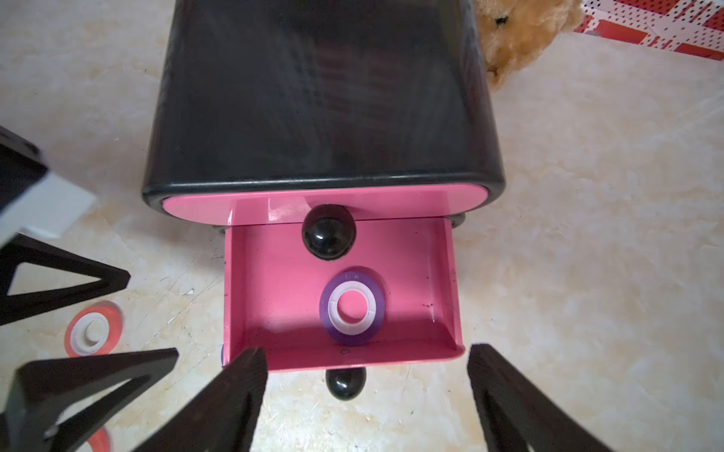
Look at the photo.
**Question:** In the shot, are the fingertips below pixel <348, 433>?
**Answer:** No.

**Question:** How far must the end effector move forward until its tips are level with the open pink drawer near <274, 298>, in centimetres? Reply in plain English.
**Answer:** 10.5 cm forward.

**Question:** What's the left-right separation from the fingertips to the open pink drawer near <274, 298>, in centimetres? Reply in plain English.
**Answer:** For the open pink drawer near <274, 298>: 7.8 cm left.

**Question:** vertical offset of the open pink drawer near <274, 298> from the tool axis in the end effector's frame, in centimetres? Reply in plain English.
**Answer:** The up/down move of the end effector in its own frame that lines it up with the open pink drawer near <274, 298> is 6.4 cm down.

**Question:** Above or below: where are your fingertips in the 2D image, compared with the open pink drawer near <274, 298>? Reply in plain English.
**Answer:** The fingertips appear below the open pink drawer near <274, 298> in the 2D image.

